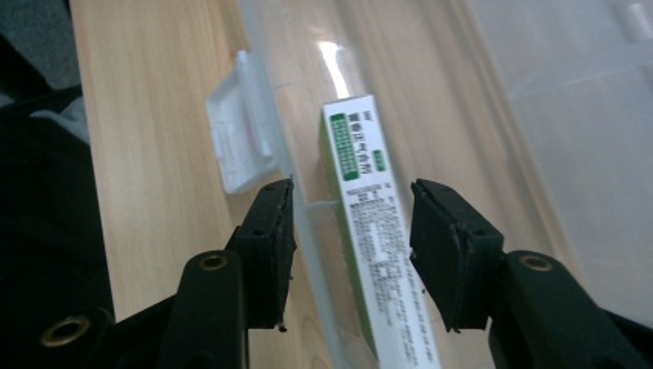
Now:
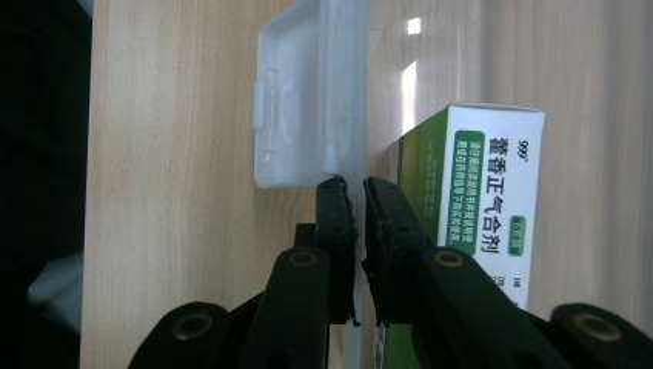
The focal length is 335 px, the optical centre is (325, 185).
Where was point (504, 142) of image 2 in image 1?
[355, 114]
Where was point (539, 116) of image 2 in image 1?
[370, 96]
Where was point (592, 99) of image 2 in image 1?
[441, 88]
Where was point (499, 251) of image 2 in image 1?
[372, 170]
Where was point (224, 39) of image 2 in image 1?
[186, 119]
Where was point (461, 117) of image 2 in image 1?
[330, 109]
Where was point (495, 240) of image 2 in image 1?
[368, 166]
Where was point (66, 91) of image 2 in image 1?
[70, 195]
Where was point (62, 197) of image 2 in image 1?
[79, 281]
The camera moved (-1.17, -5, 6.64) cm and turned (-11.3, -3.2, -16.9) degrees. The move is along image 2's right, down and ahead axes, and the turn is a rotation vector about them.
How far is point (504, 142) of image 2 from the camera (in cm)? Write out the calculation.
Match in image 1: (355, 114)
Lens distortion: small
Corrected for the turn = (355, 114) rotated by (11.3, 3.2, 16.9) degrees = (407, 57)
Shift in x = 407 - 504 = -97 px
Pixels from centre = 407 - 325 = 82 px
Depth = (focal length * move right - pixels from centre * move ahead) / shift = (335 * (-1.17) - 82 * 6.64) / (-97) = (-391.95 - 544.48) / (-97) = -936.43 / (-97) = 9.7 cm
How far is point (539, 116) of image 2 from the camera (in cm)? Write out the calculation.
Match in image 1: (370, 96)
Lens distortion: small
Corrected for the turn = (370, 96) rotated by (11.3, 3.2, 16.9) degrees = (429, 42)
Shift in x = 429 - 539 = -110 px
Pixels from centre = 429 - 325 = 104 px
Depth = (focal length * move right - pixels from centre * move ahead) / shift = (335 * (-1.17) - 104 * 6.64) / (-110) = (-391.95 - 690.56) / (-110) = -1082.51 / (-110) = 9.8 cm
